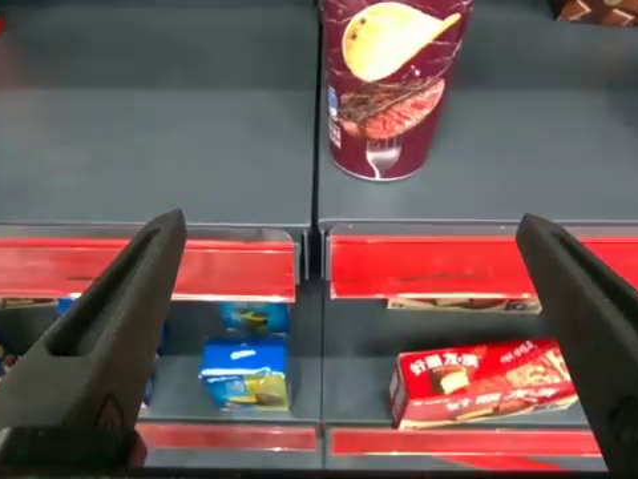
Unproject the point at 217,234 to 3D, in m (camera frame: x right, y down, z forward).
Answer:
(-0.058, -0.003, 0.248)

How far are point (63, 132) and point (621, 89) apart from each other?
0.408 m

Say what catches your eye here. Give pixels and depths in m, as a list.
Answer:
- purple chip can (391, 80): 0.217 m

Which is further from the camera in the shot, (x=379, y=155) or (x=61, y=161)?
(x=61, y=161)

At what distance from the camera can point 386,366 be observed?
60.1cm

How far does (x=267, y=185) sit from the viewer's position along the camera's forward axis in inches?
10.60

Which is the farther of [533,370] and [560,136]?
[533,370]

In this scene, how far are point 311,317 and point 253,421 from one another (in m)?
0.165

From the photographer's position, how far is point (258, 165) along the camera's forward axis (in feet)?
0.919

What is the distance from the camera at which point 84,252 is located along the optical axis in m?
0.252

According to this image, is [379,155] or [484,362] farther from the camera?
[484,362]

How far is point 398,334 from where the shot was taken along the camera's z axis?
62.8 cm

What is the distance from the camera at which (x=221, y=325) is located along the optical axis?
2.074 ft

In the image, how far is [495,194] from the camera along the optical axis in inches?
10.14

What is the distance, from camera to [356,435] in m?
0.555

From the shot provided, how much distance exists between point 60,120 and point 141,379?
0.962 feet

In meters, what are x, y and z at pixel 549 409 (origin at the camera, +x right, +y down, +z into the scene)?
(0.291, 0.214, 0.541)

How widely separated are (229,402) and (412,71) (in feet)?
1.514
